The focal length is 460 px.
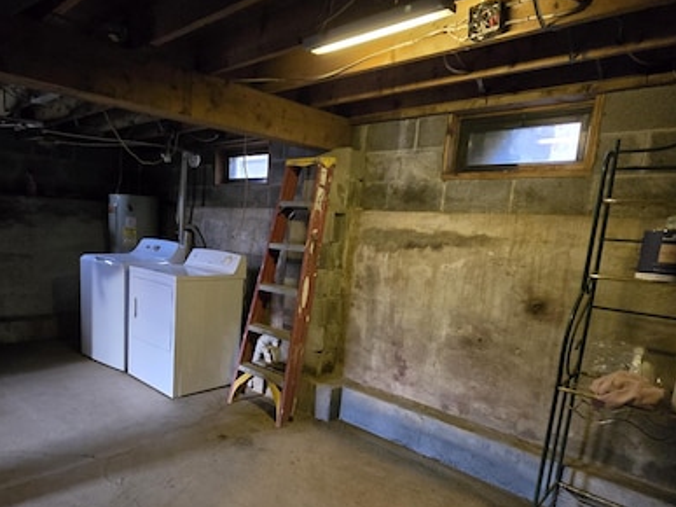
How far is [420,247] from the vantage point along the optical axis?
9.65 feet

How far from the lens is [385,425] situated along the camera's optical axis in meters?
2.88

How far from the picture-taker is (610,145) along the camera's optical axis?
2.41 m

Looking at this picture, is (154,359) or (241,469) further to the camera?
(154,359)

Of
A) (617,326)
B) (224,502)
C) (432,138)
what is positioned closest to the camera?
(224,502)

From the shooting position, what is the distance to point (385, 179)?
3144mm

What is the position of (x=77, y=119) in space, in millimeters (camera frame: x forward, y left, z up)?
(3786, 2229, 1124)

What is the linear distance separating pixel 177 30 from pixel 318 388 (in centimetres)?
224

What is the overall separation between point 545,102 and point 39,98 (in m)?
3.05

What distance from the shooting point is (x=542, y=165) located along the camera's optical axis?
8.55 ft

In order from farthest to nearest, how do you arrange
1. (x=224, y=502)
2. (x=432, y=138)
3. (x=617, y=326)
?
(x=432, y=138) → (x=617, y=326) → (x=224, y=502)

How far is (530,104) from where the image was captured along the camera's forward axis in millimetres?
2573

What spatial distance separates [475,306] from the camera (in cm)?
271

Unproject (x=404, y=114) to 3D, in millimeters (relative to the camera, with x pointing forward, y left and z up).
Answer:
(2943, -365, 806)

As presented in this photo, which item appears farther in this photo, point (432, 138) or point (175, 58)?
point (432, 138)

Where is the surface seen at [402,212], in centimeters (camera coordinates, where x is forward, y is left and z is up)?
(305, -38, 24)

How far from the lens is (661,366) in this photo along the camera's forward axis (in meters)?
2.24

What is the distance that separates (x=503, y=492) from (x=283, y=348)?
5.43ft

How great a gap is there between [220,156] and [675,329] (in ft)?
11.2

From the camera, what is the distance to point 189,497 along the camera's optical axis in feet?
6.49

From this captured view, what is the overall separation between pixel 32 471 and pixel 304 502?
1386 millimetres

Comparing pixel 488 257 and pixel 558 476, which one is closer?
pixel 558 476

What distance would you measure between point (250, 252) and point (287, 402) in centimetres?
151
